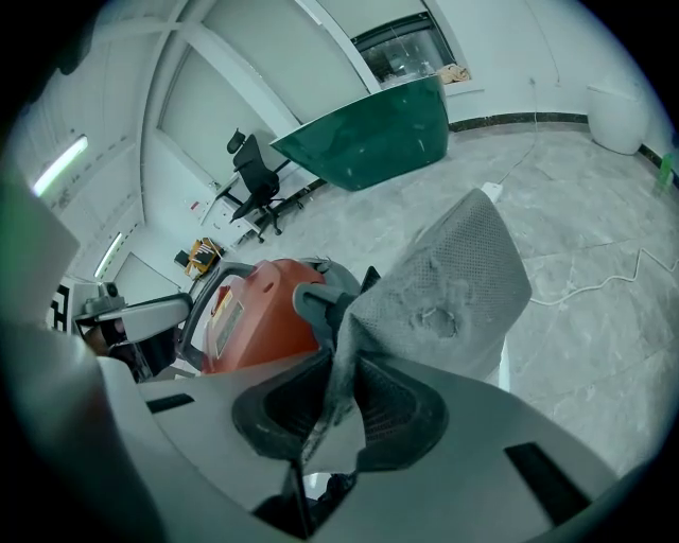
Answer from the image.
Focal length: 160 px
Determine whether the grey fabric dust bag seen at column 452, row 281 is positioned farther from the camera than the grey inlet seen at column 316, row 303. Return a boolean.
False
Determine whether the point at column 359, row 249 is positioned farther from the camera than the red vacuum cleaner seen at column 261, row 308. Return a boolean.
True
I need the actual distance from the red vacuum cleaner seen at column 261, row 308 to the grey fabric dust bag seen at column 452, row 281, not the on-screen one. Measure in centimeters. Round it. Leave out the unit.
15
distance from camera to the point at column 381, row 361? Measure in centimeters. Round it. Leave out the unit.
9
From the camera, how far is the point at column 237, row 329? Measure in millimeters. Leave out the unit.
132
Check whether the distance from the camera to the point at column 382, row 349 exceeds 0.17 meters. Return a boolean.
False
